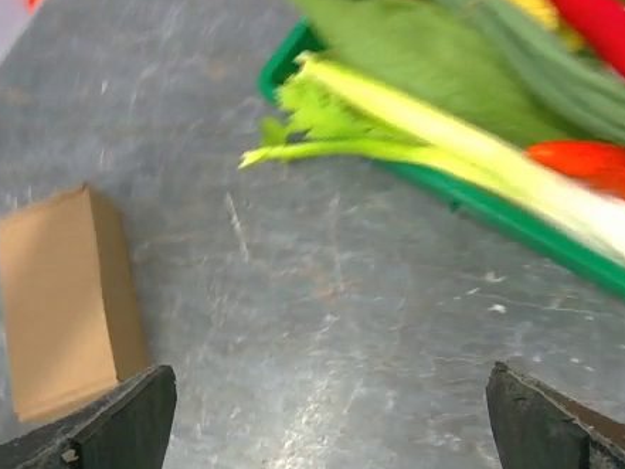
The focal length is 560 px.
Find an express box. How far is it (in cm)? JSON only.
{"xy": [64, 299], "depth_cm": 44.5}
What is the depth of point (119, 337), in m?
0.441
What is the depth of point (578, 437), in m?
0.097
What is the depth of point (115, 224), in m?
0.496
